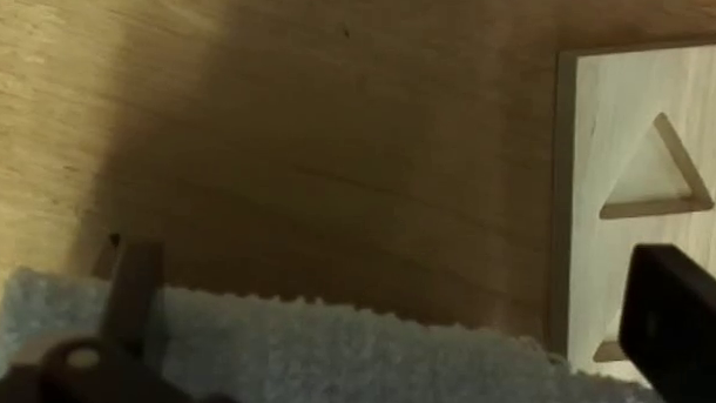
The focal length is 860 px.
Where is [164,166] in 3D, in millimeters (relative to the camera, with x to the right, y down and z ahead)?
(-59, -11, 257)

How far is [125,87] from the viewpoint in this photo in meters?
0.248

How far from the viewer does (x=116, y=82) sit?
0.810 feet

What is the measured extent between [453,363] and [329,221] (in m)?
0.118

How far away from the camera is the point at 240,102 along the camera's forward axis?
256 mm

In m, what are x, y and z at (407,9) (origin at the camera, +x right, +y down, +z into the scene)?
(0.014, -0.057, 0.257)

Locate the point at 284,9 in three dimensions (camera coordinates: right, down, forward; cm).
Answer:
(-2.2, -5.6, 25.0)

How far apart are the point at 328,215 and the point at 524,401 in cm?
12.4

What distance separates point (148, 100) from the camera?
0.250 meters

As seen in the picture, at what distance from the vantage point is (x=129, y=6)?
241 millimetres

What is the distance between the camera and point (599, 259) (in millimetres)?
279

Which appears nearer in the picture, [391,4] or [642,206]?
[391,4]

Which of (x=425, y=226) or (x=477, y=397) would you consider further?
(x=425, y=226)

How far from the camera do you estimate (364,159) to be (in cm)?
26.9

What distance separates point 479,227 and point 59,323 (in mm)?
161

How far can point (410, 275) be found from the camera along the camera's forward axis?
28.4 centimetres

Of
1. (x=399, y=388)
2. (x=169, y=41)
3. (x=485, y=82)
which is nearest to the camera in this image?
(x=399, y=388)

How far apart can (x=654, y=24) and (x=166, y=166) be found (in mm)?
154

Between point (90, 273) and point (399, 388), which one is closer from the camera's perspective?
point (399, 388)

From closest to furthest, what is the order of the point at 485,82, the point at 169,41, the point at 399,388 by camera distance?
1. the point at 399,388
2. the point at 169,41
3. the point at 485,82

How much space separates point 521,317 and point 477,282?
0.020 meters

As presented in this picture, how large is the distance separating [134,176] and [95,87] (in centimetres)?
3.0

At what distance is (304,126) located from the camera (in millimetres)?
262
